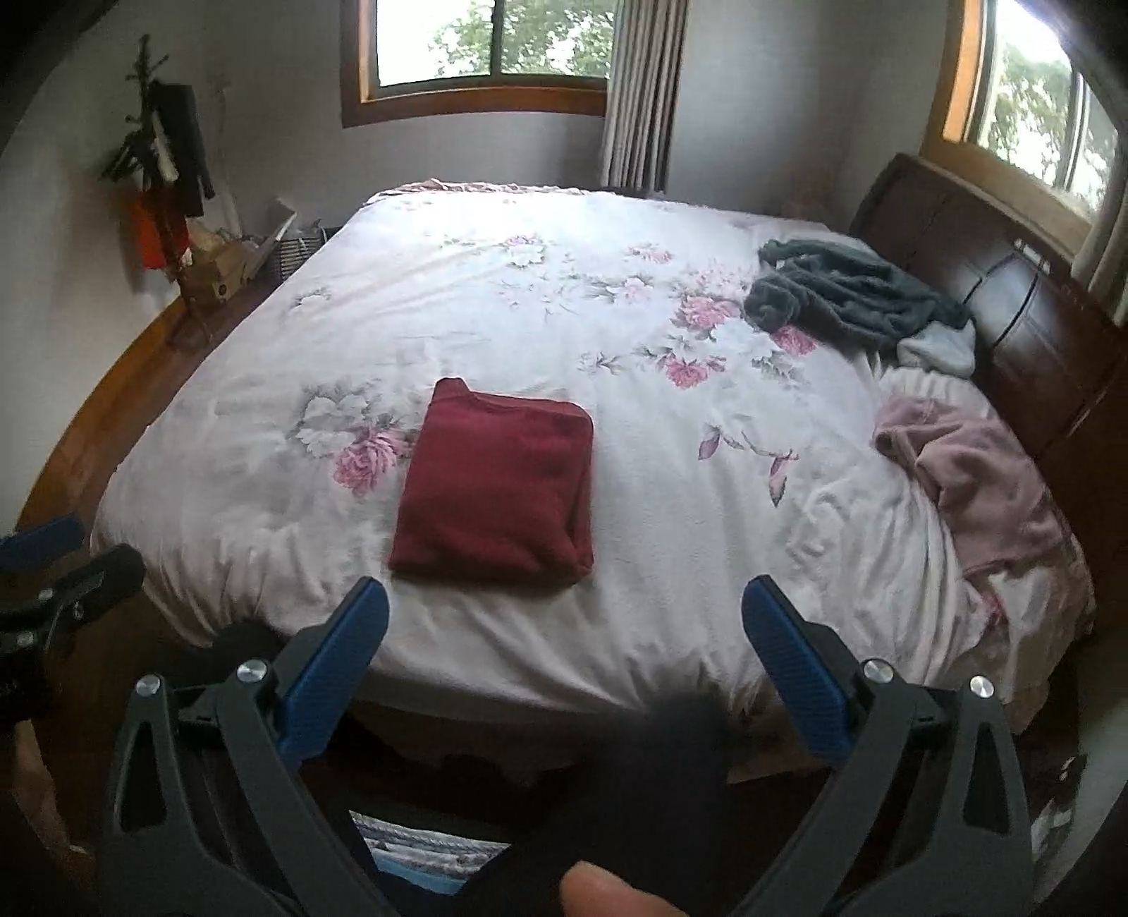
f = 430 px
The way the crumpled dark grey garment at [854, 297] must go, vertically in the frame, to land at the dark red garment at [498, 487] is down.
Left/right direction to push the dark red garment at [498, 487] to the crumpled dark grey garment at [854, 297]: right.
Pushing the crumpled dark grey garment at [854, 297] to the dark red garment at [498, 487] moves it, in depth from the camera, closer
